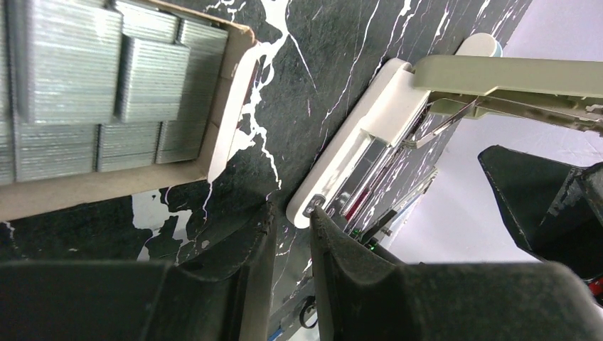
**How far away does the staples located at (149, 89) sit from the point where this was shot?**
Roughly 5.8 cm.

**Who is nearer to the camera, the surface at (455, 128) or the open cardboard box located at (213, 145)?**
The open cardboard box located at (213, 145).

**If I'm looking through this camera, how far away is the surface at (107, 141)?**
Roughly 6.2 cm.

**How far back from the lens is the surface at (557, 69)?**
Roughly 12.7 cm.

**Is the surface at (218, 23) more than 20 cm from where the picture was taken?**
No.

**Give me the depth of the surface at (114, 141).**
Roughly 6.3 cm.

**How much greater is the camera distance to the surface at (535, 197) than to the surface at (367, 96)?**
Roughly 3.8 cm.

